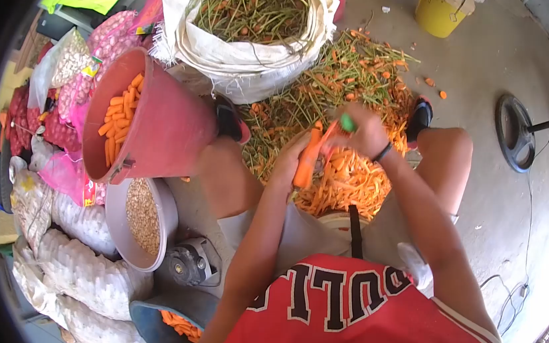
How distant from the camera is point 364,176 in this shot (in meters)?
0.670

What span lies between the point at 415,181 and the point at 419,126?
585 millimetres

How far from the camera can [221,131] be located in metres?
0.827

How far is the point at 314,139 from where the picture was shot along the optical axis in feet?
1.287

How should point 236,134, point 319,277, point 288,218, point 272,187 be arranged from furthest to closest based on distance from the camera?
point 236,134 > point 288,218 > point 272,187 > point 319,277

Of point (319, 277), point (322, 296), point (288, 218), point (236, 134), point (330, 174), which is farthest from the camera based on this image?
point (236, 134)

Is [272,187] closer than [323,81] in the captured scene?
Yes

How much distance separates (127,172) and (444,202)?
788mm

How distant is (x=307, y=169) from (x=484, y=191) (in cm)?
104.1

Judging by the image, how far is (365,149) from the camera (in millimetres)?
340

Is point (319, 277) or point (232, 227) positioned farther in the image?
point (232, 227)

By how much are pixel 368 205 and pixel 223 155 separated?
601 mm

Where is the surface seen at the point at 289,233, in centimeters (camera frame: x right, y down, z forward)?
(3.2, 13.5, 43.4)

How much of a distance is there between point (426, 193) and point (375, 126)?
15.1cm

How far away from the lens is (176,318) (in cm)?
86.4

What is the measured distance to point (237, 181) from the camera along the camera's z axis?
1.438 feet

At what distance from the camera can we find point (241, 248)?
1.212ft

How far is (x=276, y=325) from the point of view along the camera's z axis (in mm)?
209

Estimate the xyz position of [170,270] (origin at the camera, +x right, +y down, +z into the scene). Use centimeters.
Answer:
(-51.4, 46.5, 81.3)

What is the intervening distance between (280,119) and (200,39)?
1.355 ft

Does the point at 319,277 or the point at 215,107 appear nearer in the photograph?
the point at 319,277

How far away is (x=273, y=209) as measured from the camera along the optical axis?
0.390 m

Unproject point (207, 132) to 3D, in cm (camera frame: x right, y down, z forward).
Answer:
(-27.3, -15.5, 78.8)
